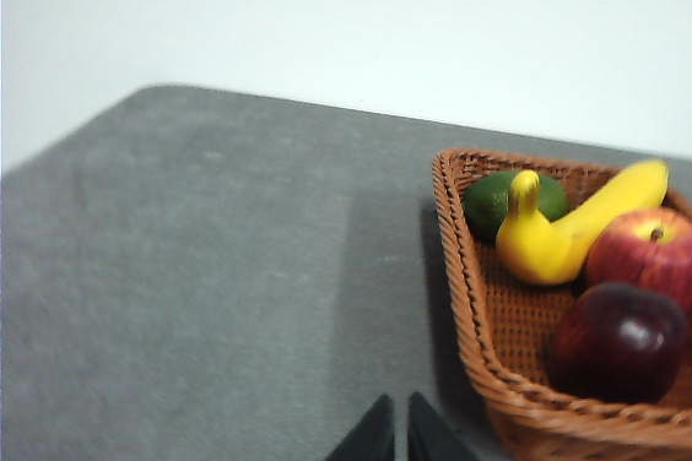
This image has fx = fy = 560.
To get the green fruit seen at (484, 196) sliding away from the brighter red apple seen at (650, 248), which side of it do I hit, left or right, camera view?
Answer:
Right.
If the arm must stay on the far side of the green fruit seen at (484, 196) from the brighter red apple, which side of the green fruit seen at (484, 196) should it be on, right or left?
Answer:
Left.
